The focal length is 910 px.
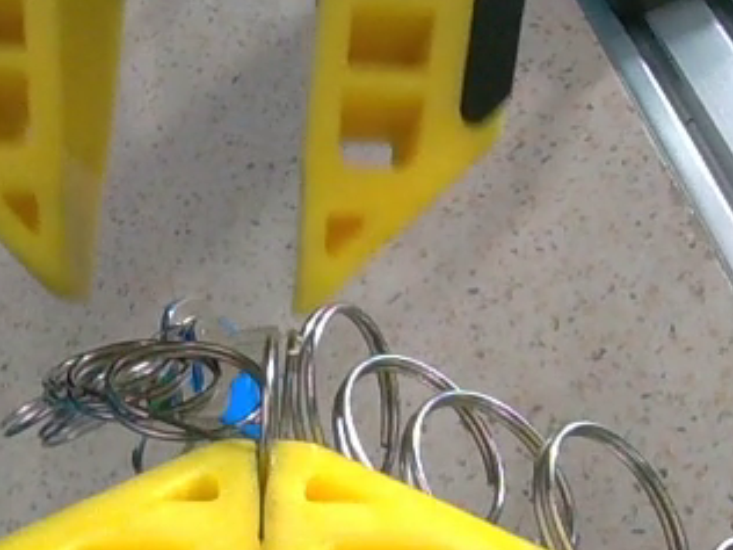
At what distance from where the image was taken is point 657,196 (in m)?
0.330

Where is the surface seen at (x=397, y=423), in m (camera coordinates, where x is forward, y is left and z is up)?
(0.327, -0.010, -0.051)

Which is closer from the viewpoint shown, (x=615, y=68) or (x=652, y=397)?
(x=652, y=397)

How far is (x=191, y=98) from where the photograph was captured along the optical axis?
1.387ft

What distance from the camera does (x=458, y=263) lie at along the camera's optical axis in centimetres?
34.5

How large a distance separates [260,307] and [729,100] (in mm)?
190

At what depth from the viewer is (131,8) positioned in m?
0.463

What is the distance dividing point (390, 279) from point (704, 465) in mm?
121

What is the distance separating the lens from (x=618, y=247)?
328mm

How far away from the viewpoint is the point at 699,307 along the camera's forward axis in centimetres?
31.1

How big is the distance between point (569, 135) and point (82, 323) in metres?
0.220

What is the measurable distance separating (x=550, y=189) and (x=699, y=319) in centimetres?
6.9

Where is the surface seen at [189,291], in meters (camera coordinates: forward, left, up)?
(0.382, 0.075, -0.007)

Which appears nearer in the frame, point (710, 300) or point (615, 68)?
point (710, 300)

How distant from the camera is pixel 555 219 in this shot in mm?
339

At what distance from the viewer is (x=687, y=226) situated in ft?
1.057

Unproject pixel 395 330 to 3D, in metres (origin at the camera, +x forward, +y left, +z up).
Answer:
(0.344, -0.010, -0.020)

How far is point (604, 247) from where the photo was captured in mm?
329

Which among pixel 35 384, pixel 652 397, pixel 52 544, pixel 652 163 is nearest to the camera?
pixel 52 544

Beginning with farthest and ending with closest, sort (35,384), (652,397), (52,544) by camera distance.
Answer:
(35,384)
(652,397)
(52,544)

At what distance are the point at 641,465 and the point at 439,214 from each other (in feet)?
0.372

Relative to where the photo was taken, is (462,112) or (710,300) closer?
(462,112)

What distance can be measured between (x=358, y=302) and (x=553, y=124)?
10.1 centimetres
